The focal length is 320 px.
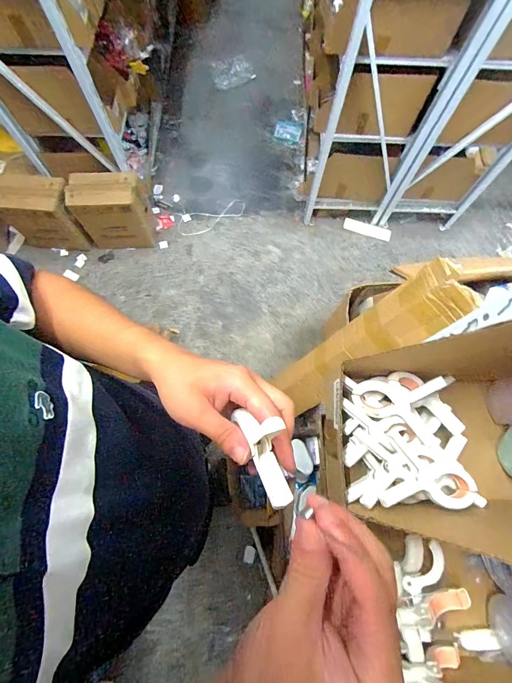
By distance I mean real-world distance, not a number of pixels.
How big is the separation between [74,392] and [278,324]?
142.9 centimetres

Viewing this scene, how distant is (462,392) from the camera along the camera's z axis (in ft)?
1.47

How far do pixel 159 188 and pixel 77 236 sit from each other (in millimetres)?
533

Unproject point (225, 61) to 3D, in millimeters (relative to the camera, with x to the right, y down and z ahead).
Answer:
(-204, -1896, 2192)

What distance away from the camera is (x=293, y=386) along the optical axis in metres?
1.16

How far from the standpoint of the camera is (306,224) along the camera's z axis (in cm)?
180.7

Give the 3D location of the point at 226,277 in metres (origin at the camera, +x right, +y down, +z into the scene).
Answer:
(-0.156, -0.339, 1.726)

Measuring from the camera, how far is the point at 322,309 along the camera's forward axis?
1.72 metres

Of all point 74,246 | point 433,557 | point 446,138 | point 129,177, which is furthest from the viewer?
point 74,246

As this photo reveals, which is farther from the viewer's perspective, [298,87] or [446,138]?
[298,87]

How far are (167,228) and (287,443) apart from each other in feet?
5.80

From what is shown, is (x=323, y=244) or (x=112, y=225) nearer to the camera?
(x=112, y=225)

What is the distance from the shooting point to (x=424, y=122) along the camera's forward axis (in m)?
1.32

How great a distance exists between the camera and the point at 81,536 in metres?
0.26

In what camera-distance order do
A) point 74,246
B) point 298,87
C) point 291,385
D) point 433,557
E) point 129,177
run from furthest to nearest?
point 298,87 > point 74,246 > point 129,177 > point 291,385 > point 433,557

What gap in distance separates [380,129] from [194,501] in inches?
60.72

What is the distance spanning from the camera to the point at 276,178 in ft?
6.52

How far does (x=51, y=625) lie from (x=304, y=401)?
0.97 m

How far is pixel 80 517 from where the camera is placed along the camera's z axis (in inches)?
10.36

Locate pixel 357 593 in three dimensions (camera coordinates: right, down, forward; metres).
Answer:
(0.049, 0.122, 0.156)

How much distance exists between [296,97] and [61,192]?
170.6 centimetres

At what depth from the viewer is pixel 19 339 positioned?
10.61 inches

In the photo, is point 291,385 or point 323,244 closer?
point 291,385
